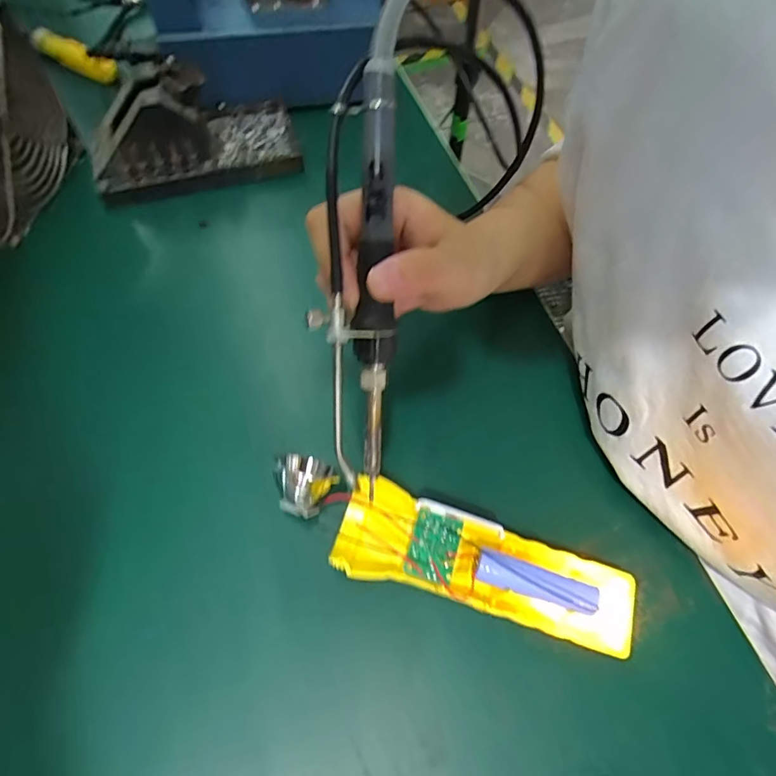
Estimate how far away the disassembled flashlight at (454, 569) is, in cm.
27.5
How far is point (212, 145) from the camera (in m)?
0.36
